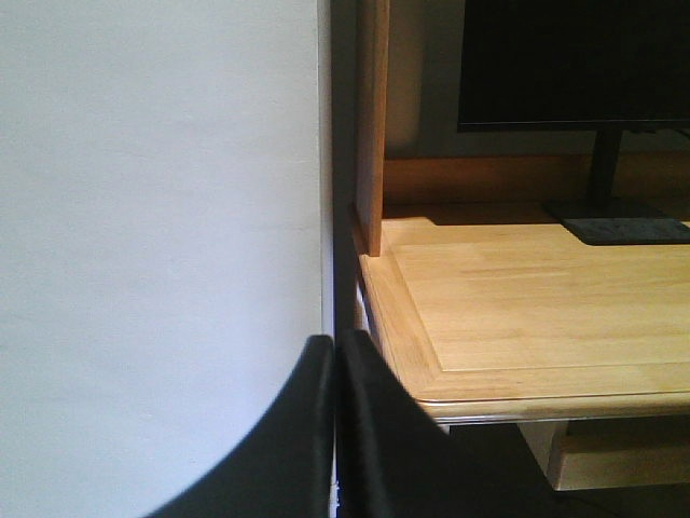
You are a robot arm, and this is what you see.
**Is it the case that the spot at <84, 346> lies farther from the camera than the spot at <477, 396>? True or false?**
True.

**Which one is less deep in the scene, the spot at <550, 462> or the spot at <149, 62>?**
The spot at <550, 462>.

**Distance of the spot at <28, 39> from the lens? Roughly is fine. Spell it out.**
Sixty-two centimetres.

